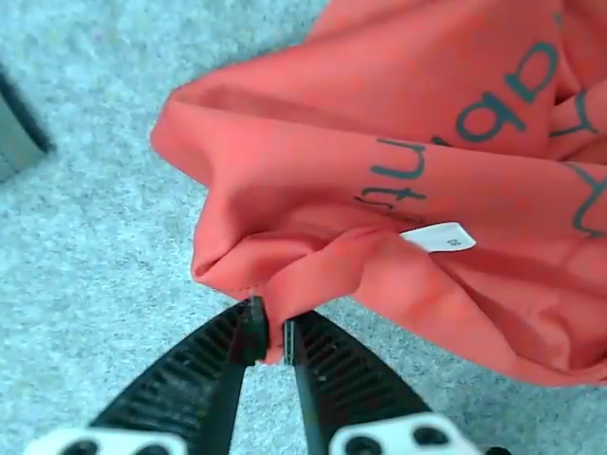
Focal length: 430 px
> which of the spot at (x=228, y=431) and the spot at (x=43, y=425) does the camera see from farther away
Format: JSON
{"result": "spot at (x=43, y=425)"}
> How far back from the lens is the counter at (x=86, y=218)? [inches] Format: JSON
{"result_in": 6}
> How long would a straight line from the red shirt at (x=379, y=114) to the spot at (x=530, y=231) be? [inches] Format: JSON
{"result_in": 2}
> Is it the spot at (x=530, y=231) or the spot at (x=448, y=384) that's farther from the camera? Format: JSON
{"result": "spot at (x=448, y=384)"}
